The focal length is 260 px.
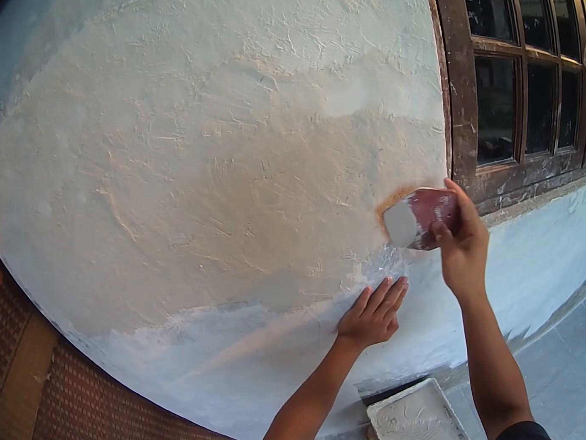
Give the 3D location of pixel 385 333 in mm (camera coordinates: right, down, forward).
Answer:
(168, 212, 428)

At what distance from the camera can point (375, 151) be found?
28.8 cm

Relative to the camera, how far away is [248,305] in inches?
15.92

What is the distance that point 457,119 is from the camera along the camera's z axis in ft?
0.988

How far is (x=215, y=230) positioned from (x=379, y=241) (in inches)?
8.94

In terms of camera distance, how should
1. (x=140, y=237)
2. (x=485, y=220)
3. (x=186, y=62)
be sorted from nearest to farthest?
(x=186, y=62)
(x=140, y=237)
(x=485, y=220)

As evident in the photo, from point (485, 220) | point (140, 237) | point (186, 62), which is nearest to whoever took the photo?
point (186, 62)

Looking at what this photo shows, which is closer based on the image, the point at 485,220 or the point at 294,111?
the point at 294,111

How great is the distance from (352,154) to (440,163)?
127 mm

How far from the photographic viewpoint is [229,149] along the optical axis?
272 millimetres

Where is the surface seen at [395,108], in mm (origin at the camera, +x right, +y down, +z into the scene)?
(114, -131, 263)

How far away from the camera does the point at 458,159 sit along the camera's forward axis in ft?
1.094

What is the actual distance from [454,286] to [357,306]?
0.631ft

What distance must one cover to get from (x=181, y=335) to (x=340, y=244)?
35.5 cm

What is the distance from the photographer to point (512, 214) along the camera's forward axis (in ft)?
1.220

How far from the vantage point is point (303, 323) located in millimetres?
441

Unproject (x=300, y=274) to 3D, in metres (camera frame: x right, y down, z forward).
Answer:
(0.010, 0.081, 0.377)

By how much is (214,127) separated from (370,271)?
0.991 ft

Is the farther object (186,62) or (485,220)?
(485,220)

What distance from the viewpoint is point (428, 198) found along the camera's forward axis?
0.917 feet

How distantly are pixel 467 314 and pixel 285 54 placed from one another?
1.208 ft

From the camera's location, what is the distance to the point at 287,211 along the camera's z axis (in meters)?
0.320
